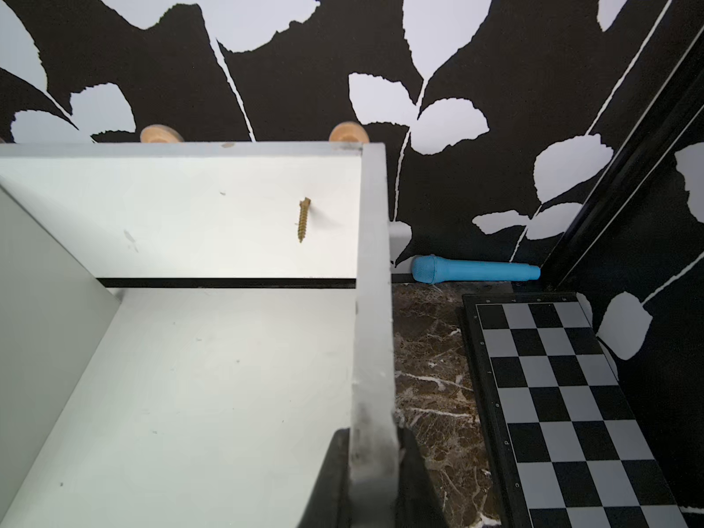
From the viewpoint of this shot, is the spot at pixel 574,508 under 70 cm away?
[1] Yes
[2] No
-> 1
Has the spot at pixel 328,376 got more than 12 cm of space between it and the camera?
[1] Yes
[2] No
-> 1
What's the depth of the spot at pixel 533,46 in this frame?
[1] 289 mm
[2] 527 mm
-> 1
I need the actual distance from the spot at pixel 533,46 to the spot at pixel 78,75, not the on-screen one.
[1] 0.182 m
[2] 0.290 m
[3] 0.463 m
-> 3
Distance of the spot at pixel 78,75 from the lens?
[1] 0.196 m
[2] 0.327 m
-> 2
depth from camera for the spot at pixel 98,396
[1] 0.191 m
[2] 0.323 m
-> 1
